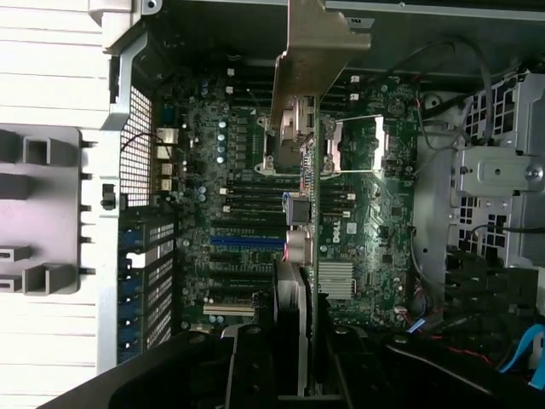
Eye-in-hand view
> Camera-to-surface at (228,224) range? Answer in cm. Reply in plain English.
Looking through the camera, the surface at (228,224) is about 40.0 cm away.
> Please report the distance between the lens and the surface at (406,36). Answer in cm. Reply in plain English.
In camera coordinates, the surface at (406,36) has a depth of 30.7 cm.
> Would you say the surface at (334,130) sits under 63 cm away from the camera? Yes or no?
Yes
> Need depth of the surface at (510,249) from the camera. Answer in cm. Reply in plain English.
Relative to the camera, the surface at (510,249) sits at a depth of 33.3 cm.
